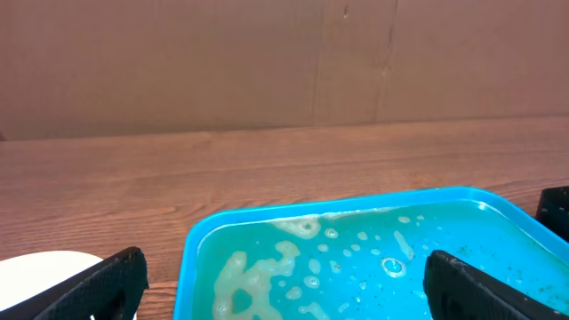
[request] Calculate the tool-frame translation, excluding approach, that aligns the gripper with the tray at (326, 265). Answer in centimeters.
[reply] Go 4.3 cm to the right and 15.9 cm down.
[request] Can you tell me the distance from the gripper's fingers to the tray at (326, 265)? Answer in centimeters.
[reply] 22.4 cm in a straight line.
